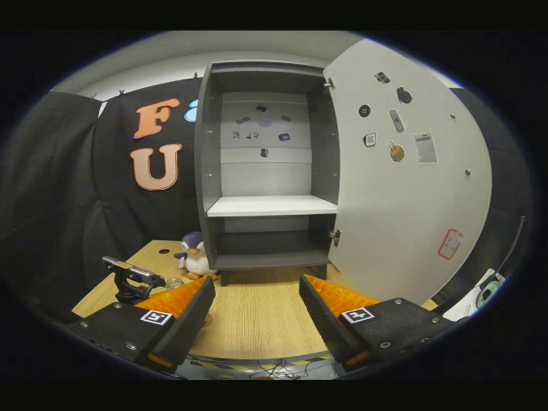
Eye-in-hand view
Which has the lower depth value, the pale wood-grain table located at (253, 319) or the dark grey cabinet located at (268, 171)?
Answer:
The pale wood-grain table.
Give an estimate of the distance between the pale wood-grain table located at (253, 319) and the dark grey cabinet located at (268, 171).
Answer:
Approximately 0.623 m.
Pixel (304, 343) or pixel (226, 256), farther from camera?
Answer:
Pixel (226, 256).
